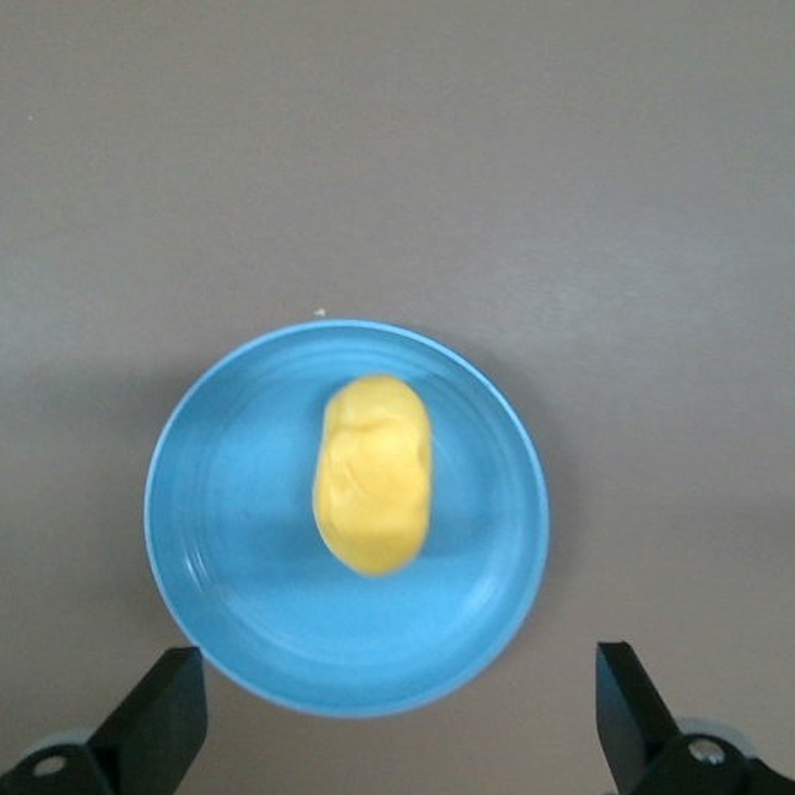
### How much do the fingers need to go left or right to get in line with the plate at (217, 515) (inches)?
Probably 4.1 inches left.

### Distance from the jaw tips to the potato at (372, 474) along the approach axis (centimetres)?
Approximately 13.9 centimetres.

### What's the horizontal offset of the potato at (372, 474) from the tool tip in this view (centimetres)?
Close to 2.0 centimetres left.

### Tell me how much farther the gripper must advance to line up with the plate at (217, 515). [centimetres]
Estimated 17.7 centimetres.

